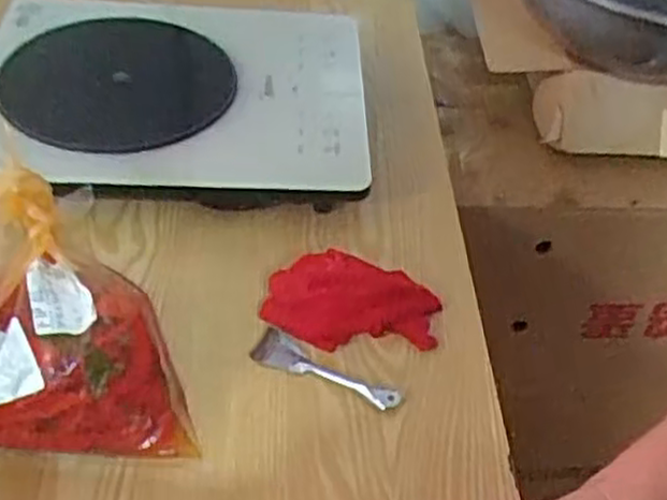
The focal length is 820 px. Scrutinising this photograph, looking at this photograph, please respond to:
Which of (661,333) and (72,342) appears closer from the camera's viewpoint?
(72,342)

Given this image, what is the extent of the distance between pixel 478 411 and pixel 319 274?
0.522 ft

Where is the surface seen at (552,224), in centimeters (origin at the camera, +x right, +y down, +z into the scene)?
(23.0, -2.7, 84.8)

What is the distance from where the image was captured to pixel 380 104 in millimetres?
874

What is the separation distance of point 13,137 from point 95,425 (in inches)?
11.10

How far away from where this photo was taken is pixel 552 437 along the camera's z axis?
3.595 ft

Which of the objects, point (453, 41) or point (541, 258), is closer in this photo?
point (541, 258)

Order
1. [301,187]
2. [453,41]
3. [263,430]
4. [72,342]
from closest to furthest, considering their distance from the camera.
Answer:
[72,342] < [263,430] < [301,187] < [453,41]

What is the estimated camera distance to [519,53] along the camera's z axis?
85.5 cm

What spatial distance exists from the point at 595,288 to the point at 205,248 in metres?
0.475

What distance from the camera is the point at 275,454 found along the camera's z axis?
0.576 metres

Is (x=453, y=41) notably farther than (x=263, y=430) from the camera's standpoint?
Yes

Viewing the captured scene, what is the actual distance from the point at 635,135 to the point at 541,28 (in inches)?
6.61

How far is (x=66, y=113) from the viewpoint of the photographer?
2.977 ft

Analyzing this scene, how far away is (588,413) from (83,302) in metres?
0.758

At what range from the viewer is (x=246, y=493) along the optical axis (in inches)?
22.04

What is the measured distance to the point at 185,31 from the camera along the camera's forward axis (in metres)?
0.823

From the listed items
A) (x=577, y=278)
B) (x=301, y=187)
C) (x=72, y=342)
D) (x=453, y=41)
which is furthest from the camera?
(x=453, y=41)

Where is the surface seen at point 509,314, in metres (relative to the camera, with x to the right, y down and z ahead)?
(0.206, 0.076, 0.946)

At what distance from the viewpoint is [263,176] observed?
0.694m

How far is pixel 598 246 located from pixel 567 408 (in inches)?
11.39

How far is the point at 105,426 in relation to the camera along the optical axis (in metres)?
0.532

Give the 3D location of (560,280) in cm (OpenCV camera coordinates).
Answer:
(25.7, 3.5, 91.2)
